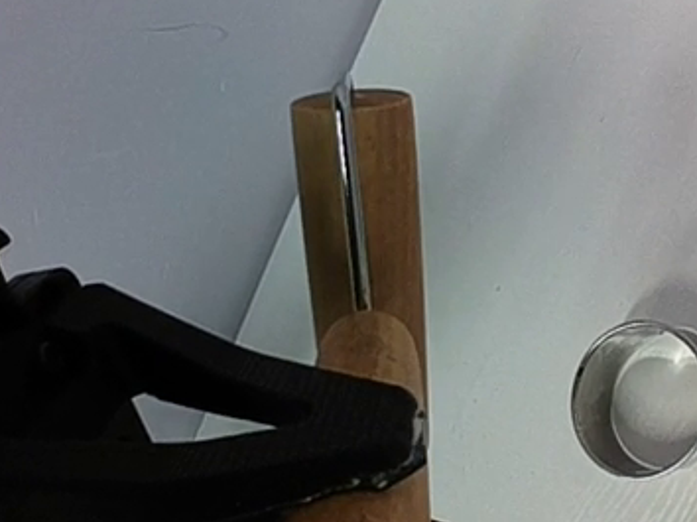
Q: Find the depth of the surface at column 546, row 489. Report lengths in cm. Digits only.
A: 34.1
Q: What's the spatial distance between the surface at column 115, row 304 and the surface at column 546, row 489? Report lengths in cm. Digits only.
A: 28.3
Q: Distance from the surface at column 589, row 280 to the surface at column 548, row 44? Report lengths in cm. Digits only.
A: 15.5
